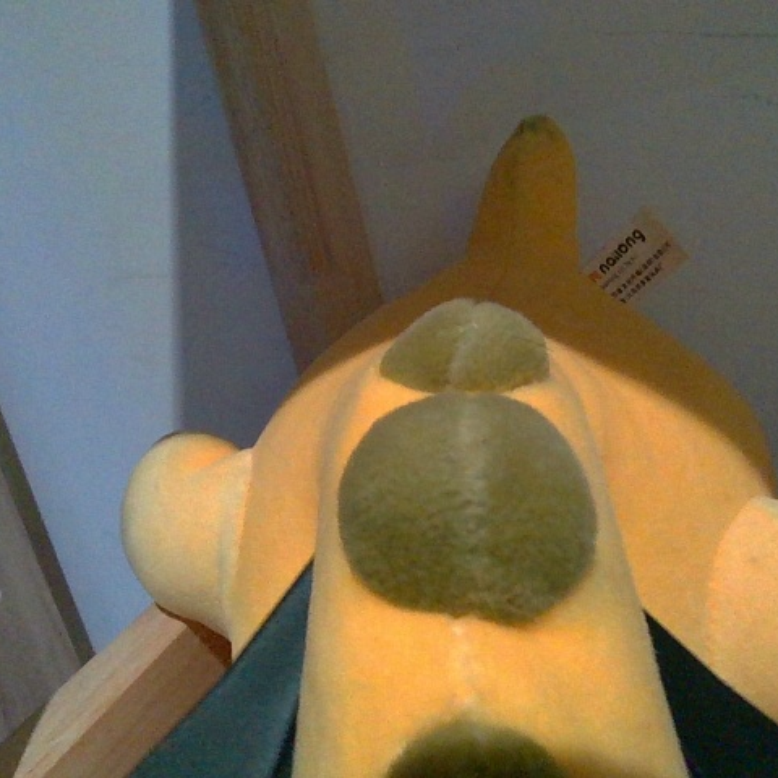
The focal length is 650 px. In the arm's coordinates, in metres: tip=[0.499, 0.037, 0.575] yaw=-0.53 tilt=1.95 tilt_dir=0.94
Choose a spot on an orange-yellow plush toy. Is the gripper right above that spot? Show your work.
Orange-yellow plush toy: pixel (517, 535)
Going straight down, the gripper lands at: (437, 540)
Error right in the image ≈ 0.008 m
Error up in the image ≈ -0.037 m
Image right, in the arm's axes = (cos(yaw), sin(yaw)) = (cos(-0.53), sin(-0.53)) = (0.863, -0.506)
Image up, in the arm's axes = (-sin(yaw), cos(yaw)) = (0.506, 0.863)
Move = error right × image right + error up × image up = 0.008 × (0.863, -0.506) + (-0.037) × (0.506, 0.863) = (-0.012, -0.036) m
Target = tip + move = (0.499, 0.037) + (-0.012, -0.036) = (0.487, 0.001) m
Distance to move = √((-0.012)² + (-0.036)²) = 0.038 m
Lined up (within 0.02 m)? 0.038 ≥ 0.02, so no
